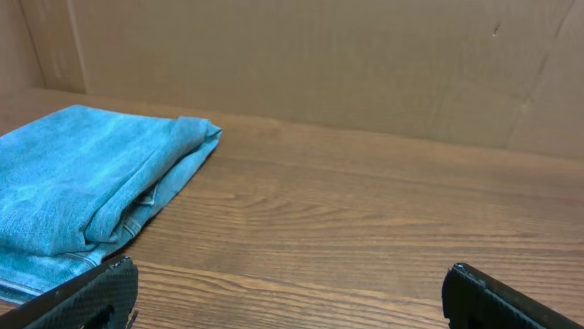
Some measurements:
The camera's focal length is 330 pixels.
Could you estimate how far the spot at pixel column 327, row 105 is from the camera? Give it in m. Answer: 0.602 m
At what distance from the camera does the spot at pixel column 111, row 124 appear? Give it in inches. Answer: 17.8 in
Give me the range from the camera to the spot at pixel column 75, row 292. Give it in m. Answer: 0.070 m
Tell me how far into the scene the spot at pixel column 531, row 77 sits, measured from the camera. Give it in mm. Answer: 548 mm
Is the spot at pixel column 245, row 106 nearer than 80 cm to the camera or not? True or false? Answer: true
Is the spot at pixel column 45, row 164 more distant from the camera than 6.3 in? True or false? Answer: true
